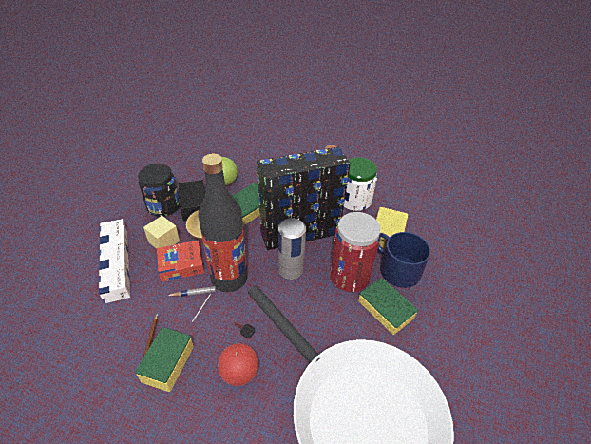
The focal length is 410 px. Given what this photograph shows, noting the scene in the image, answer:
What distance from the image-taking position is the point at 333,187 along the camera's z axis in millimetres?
825

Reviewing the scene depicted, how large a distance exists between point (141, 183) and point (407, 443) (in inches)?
28.44

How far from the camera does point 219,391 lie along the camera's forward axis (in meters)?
0.68

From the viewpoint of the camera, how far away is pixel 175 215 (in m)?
0.97

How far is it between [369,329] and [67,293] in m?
0.60

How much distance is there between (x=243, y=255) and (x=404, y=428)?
40.0cm

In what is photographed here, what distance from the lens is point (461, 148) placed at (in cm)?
119.5

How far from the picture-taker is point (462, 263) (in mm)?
886

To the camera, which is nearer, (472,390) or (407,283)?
(472,390)

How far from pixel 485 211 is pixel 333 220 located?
40.3 cm

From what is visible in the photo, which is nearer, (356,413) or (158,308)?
(356,413)

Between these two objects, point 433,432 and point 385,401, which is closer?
point 433,432

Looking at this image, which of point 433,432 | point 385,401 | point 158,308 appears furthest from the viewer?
point 158,308

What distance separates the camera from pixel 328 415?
2.139ft

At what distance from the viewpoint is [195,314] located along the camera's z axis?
0.78m

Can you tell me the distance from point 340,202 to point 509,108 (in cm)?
87.5

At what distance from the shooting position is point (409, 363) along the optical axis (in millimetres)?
682

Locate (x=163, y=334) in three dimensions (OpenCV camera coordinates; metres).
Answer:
(-0.229, 0.195, 0.704)

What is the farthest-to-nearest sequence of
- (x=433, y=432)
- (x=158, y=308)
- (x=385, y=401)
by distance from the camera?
(x=158, y=308), (x=385, y=401), (x=433, y=432)

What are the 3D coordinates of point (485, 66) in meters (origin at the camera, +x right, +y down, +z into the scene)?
(0.750, -0.617, 1.603)

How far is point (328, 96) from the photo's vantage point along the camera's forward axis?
139.6 cm

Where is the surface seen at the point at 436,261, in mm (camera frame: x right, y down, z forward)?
(308, 87, 888)

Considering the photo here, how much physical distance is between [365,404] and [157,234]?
20.71 inches
